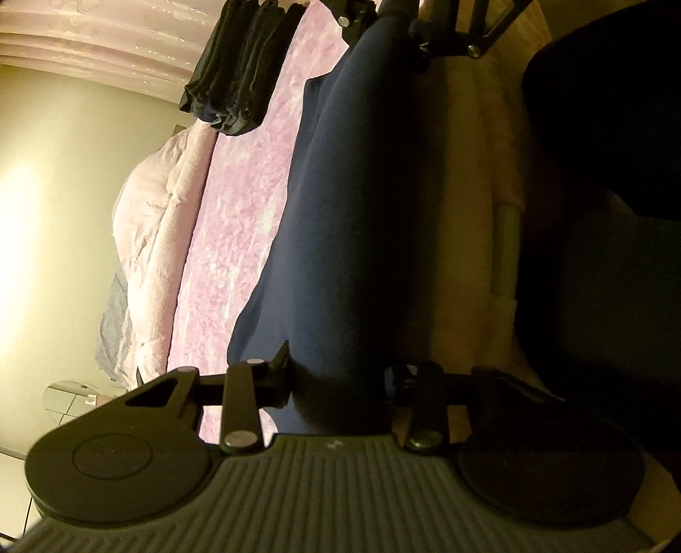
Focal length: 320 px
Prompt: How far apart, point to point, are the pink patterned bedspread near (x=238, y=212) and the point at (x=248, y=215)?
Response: 2.8 inches

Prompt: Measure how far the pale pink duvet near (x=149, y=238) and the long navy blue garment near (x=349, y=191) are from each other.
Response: 52.0 inches

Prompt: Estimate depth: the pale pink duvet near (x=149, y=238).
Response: 46.0 inches

